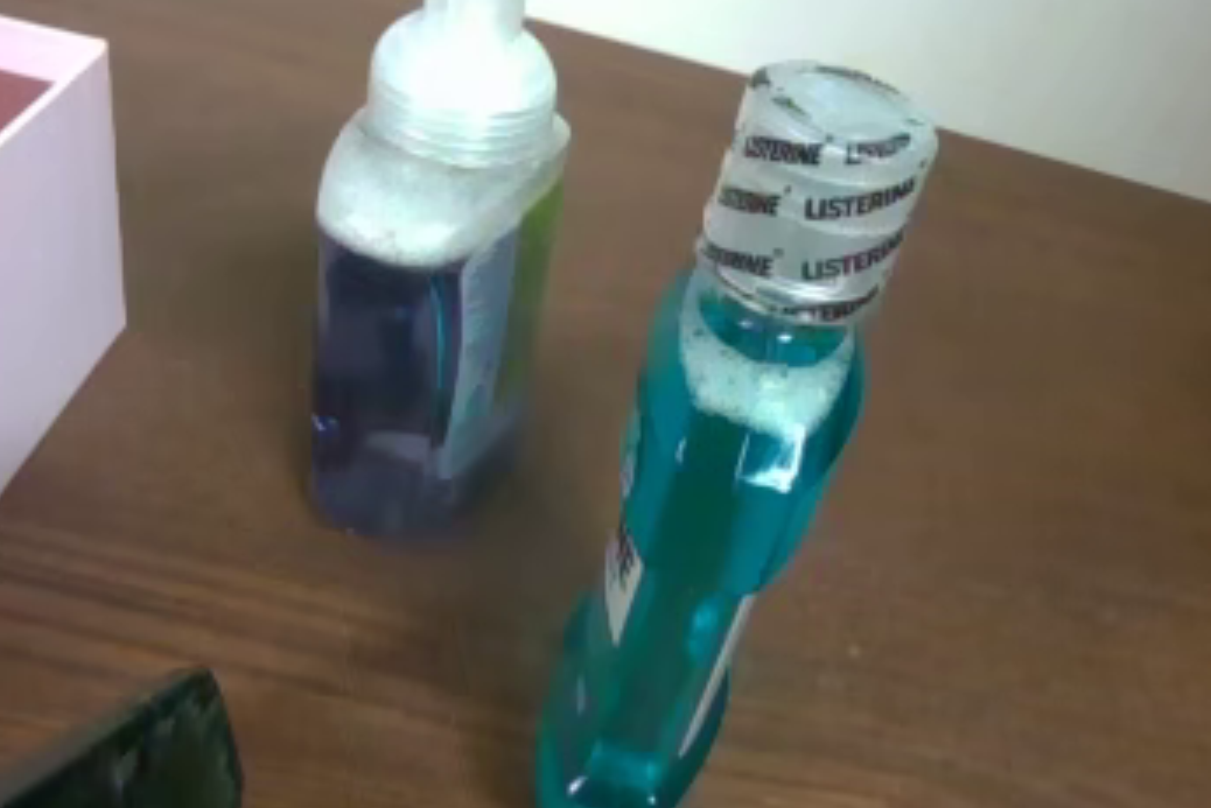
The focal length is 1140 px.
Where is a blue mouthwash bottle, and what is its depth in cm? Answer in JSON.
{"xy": [754, 376], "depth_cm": 18.5}
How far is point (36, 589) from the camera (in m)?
0.265
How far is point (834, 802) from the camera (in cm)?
27.9
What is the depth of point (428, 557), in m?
0.305
